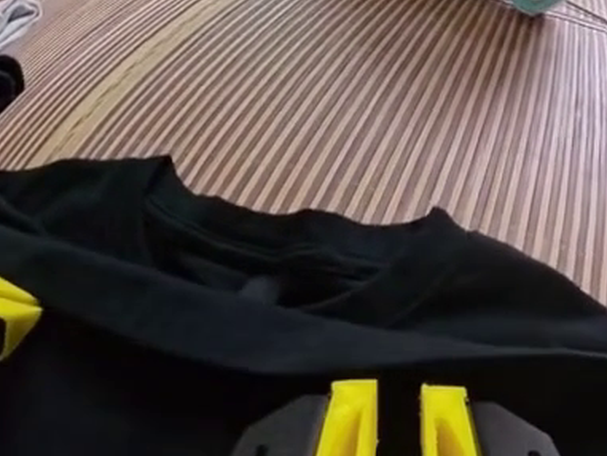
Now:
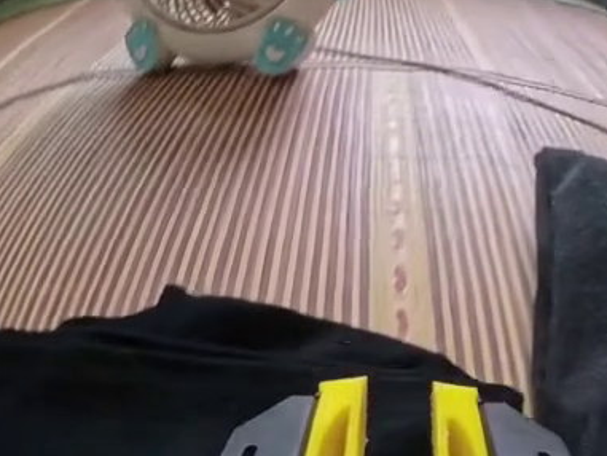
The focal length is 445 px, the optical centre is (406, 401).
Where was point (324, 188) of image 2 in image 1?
[587, 154]
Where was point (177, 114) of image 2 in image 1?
[419, 22]
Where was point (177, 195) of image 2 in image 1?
[429, 107]
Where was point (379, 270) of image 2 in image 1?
out of view
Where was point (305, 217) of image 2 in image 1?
[570, 178]
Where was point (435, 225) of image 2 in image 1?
out of view
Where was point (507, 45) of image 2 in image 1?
out of view
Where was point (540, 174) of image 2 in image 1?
out of view
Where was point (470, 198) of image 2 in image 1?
out of view
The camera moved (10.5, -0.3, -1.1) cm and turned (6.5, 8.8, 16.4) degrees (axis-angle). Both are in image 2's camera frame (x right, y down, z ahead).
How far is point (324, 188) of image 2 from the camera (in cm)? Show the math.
Same point in image 1: (587, 154)
Lens distortion: too large to triangulate
Estimated depth ≈ 34.4 cm
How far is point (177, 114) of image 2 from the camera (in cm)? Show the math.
Same point in image 1: (419, 22)
Lens distortion: too large to triangulate
Estimated depth ≈ 38.8 cm
